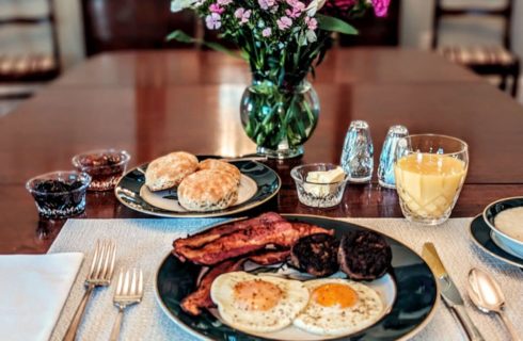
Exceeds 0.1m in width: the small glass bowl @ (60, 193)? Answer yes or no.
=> no
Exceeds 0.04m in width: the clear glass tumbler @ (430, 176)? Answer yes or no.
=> yes
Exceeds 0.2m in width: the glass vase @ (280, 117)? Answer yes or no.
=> no
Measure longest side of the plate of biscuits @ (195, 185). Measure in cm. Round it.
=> Around 19cm, longest side.
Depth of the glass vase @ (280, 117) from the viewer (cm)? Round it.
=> Close to 125cm.
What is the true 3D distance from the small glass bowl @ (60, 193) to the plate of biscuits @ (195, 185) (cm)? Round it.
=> 15cm
